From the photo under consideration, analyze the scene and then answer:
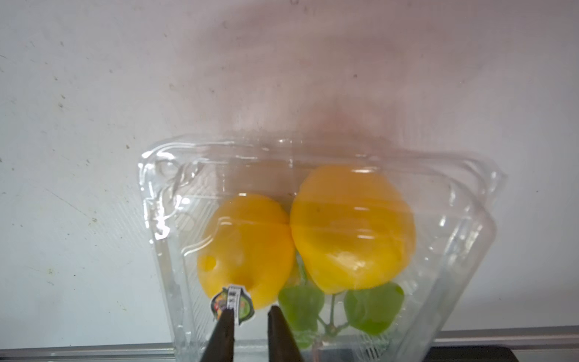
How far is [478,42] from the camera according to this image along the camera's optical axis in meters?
0.131

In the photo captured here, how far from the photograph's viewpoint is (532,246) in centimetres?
19.1

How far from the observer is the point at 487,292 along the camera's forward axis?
8.50 inches

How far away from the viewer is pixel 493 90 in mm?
141

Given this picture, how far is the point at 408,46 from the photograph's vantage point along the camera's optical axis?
5.13 inches

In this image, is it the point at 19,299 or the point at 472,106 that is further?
the point at 19,299

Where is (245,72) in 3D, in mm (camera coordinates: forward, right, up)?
(133, -25, 55)

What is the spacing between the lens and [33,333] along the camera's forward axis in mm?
262

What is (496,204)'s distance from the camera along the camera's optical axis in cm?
17.3

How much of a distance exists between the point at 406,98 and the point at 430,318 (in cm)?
18.2

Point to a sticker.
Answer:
[232,302]

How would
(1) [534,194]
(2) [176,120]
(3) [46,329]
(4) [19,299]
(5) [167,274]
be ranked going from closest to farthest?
(2) [176,120] < (1) [534,194] < (5) [167,274] < (4) [19,299] < (3) [46,329]

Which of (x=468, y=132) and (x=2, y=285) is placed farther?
(x=2, y=285)

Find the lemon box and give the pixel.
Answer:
(464, 227)

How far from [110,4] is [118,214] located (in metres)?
0.132

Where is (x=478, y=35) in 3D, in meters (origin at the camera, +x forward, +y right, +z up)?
(0.130, 0.086, 0.063)

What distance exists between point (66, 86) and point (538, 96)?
0.257 m

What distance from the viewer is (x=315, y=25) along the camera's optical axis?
12.4 cm

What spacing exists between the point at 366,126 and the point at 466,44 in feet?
0.177
